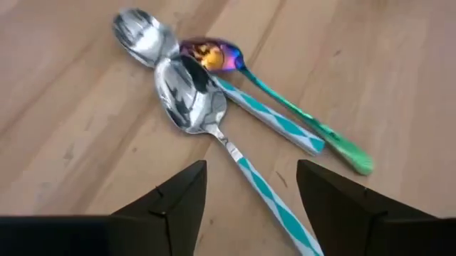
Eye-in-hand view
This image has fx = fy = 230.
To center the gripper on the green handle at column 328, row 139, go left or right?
Right for the green handle at column 328, row 139.

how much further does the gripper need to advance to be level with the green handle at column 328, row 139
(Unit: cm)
Still 6 cm.

